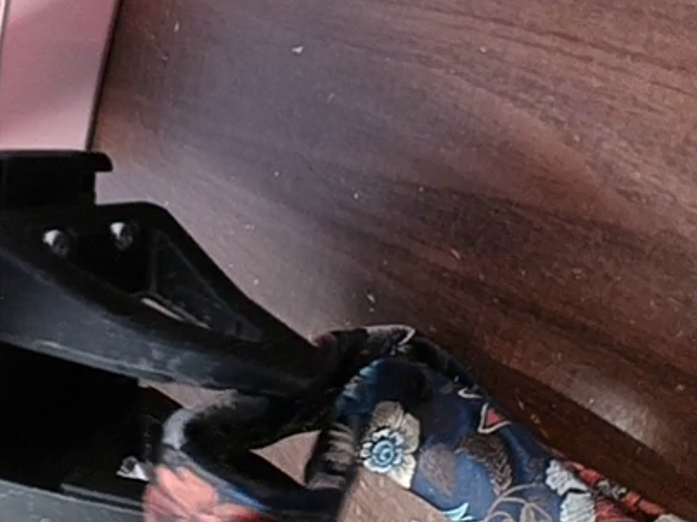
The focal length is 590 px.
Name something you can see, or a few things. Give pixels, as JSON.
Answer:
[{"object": "tie", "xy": [255, 509]}]

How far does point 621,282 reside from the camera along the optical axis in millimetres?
109

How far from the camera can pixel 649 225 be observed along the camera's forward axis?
10.3 cm

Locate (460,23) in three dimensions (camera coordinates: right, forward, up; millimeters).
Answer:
(29, 136, 59)

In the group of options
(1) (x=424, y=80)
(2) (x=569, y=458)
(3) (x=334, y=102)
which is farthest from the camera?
(3) (x=334, y=102)

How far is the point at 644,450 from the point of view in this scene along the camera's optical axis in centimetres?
10.5

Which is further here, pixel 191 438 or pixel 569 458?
pixel 569 458

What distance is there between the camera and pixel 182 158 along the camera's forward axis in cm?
27.7

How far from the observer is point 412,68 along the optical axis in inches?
5.95

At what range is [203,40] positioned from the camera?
0.832 feet

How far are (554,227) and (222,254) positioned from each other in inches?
6.26

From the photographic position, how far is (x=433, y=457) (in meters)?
0.12

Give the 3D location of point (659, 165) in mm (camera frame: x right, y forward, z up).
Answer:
(60, 101, 18)

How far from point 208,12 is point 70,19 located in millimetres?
162

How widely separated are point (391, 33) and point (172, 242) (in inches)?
3.27

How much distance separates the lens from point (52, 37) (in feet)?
1.12

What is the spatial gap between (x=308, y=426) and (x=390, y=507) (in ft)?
0.25

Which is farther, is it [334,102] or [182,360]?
[334,102]
